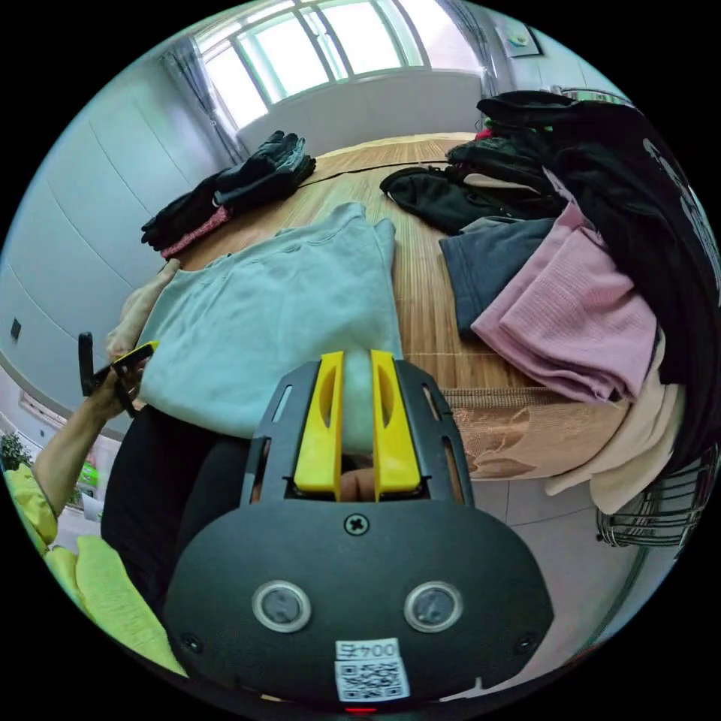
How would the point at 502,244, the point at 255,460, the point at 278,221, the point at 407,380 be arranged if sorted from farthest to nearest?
1. the point at 278,221
2. the point at 502,244
3. the point at 407,380
4. the point at 255,460

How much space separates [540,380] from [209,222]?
3.125 ft

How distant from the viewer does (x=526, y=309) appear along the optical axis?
0.12 m

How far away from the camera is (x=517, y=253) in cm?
14.1

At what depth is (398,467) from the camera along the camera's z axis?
64 millimetres

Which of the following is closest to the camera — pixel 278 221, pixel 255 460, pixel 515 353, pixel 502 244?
pixel 255 460

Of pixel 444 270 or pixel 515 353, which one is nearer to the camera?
pixel 515 353

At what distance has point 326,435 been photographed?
74 millimetres

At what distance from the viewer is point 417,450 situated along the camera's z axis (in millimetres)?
69

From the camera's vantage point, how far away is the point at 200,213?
486 mm

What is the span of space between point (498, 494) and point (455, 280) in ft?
1.96

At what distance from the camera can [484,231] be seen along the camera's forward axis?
6.70 inches

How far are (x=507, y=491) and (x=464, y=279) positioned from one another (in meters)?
0.60

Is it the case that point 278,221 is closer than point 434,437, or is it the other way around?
point 434,437

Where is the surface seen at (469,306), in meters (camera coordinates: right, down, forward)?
(0.085, -0.048, 0.149)

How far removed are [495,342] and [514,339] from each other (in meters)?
0.01

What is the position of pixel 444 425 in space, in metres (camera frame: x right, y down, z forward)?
(0.032, 0.023, 0.076)

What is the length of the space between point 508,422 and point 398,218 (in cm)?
29.4

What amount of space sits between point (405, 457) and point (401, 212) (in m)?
0.33

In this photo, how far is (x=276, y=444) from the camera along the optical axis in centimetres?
7.0

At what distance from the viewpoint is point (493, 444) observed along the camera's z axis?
0.443ft

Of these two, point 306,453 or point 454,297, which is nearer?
point 306,453

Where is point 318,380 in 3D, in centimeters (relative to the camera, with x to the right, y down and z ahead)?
(-2.1, 0.6, 9.8)
